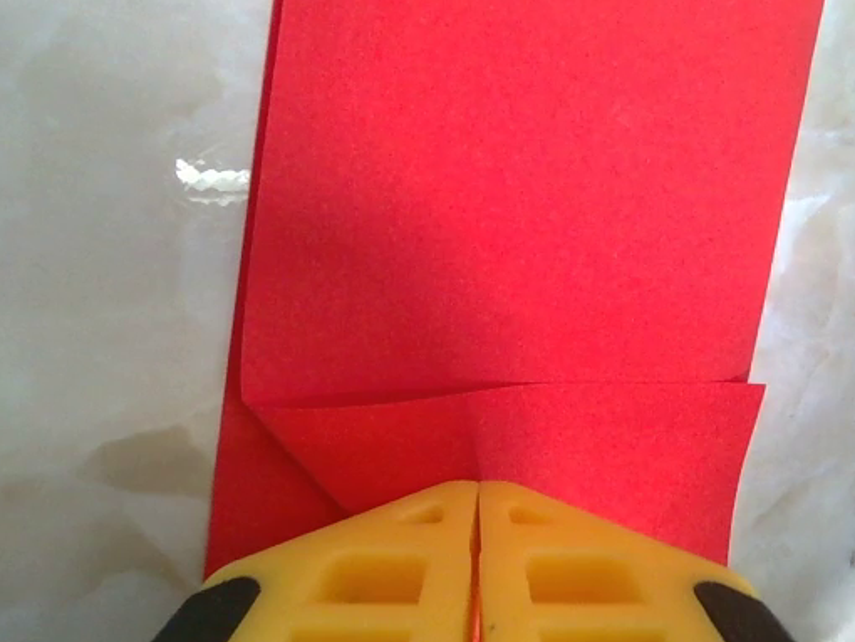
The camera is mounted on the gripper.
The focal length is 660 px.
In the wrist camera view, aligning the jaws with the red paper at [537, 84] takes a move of 0.8 cm to the right and 5.6 cm up.
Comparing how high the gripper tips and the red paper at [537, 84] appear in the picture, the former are lower.
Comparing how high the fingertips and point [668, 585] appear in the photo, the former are higher.
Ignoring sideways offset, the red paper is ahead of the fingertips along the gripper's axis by 2.0 cm.
